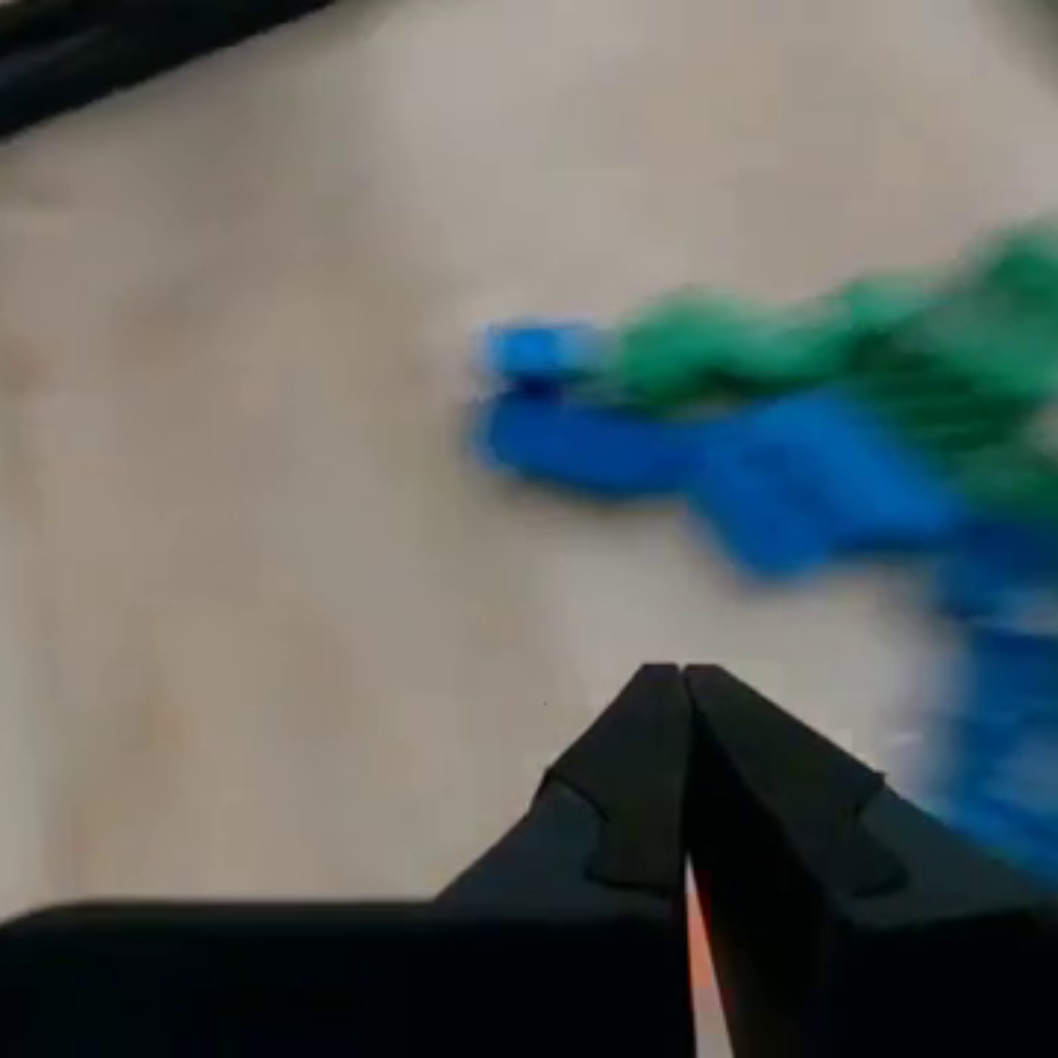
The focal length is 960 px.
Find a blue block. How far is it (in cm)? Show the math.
Position in the image: (609, 454)
Edges: (483, 424), (689, 471)
Span in the image = sqrt((689 - 483)^2 + (471 - 424)^2) = 211 px
Actual span: about 7.6 cm
Depth = focal length * actual span / span in the image = 960 * 7.6 / 211 = 34.6 cm
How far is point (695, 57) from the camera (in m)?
0.428
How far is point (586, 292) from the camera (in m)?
0.387
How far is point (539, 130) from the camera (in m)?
0.425
